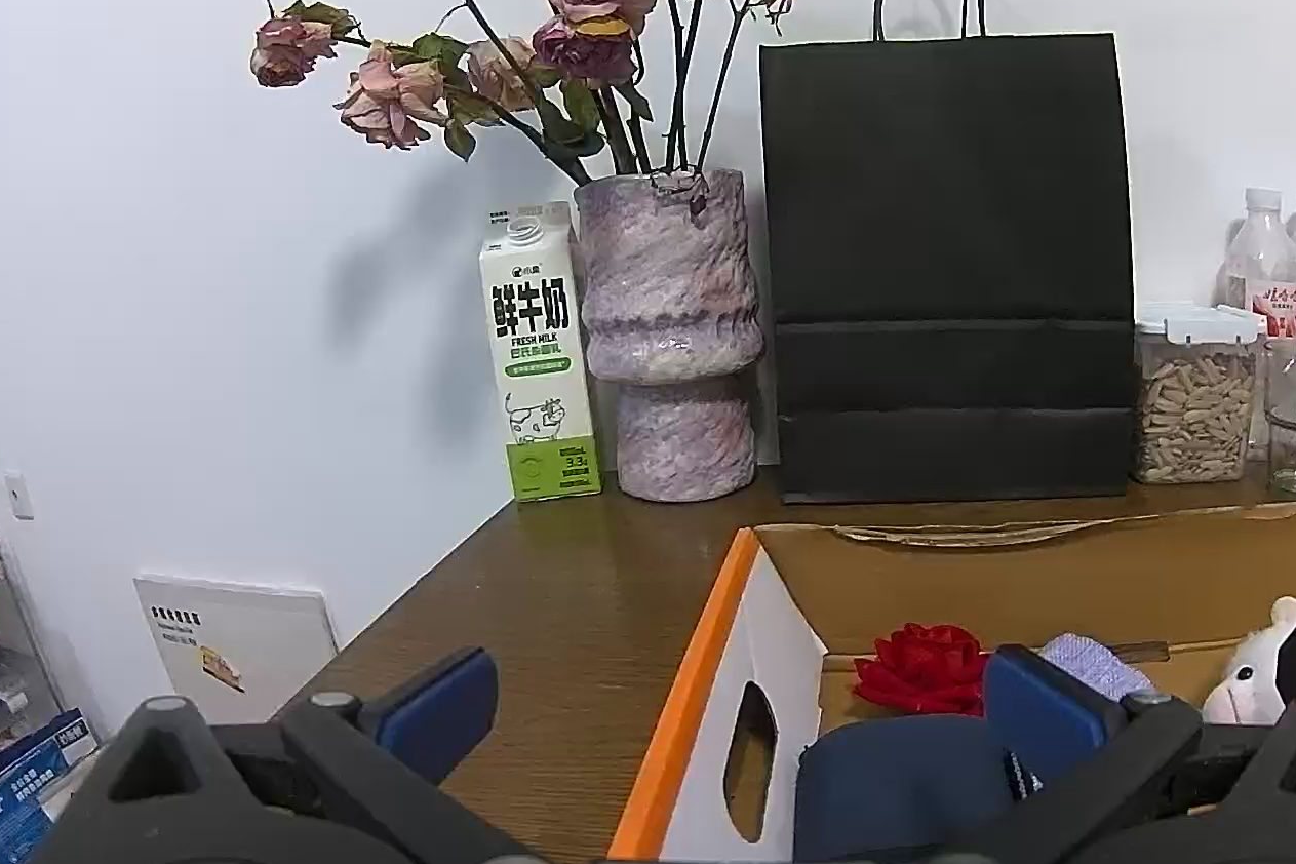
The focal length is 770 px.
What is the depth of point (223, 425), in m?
0.787
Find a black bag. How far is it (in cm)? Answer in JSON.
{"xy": [944, 186], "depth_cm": 48.8}
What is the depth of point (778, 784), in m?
0.236
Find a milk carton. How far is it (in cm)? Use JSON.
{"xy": [528, 283], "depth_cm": 56.8}
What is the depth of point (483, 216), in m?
0.659
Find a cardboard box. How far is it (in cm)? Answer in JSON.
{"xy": [801, 598], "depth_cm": 33.5}
